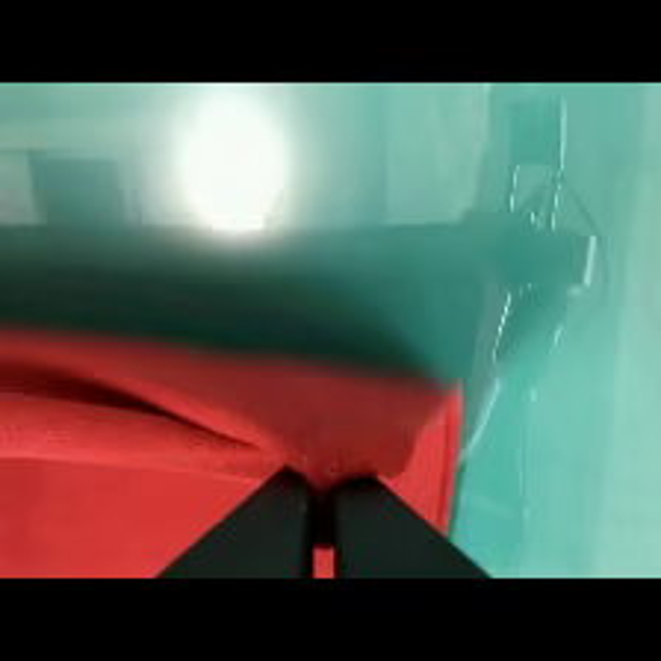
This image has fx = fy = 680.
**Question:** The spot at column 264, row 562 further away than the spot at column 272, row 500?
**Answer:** Nope

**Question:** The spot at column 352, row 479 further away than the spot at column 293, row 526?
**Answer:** Yep

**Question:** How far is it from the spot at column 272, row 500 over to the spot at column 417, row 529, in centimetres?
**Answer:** 3.0 cm

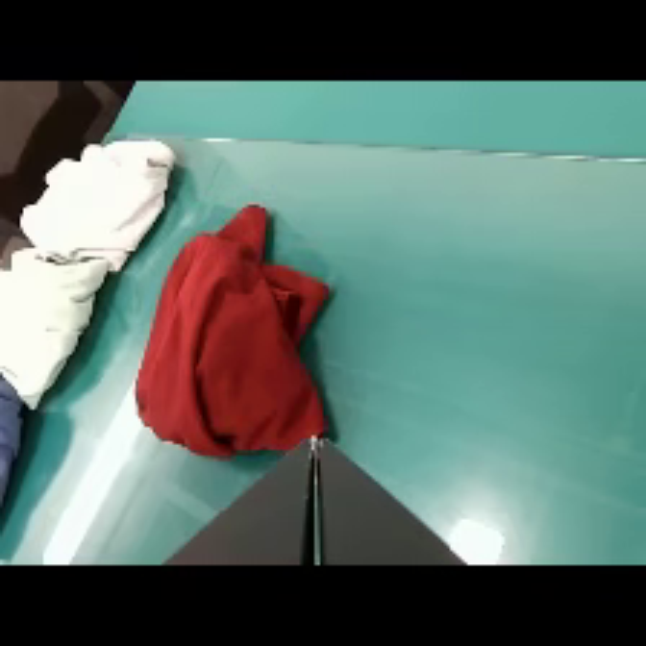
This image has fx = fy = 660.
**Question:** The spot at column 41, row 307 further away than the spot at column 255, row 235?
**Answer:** Yep

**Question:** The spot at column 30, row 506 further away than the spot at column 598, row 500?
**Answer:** Yep

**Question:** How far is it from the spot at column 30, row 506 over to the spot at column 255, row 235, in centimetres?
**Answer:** 39.7 cm

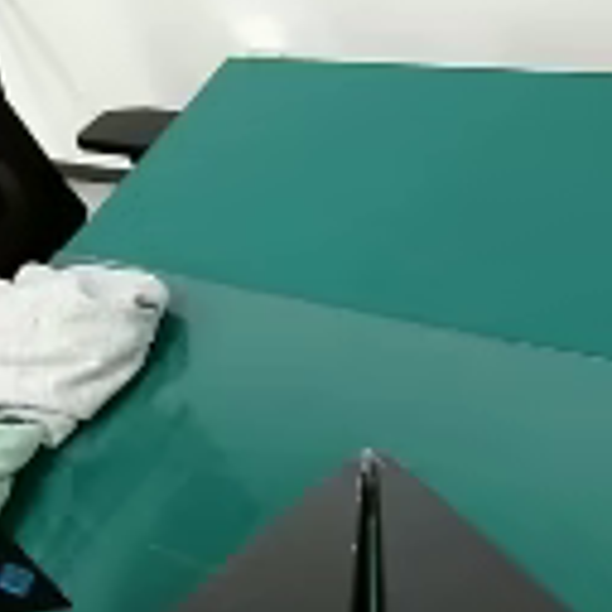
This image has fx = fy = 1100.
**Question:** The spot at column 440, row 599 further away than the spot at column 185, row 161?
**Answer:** Nope

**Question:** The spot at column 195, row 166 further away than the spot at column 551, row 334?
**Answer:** Yep

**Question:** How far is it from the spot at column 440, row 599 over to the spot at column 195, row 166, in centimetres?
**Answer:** 106.4 cm

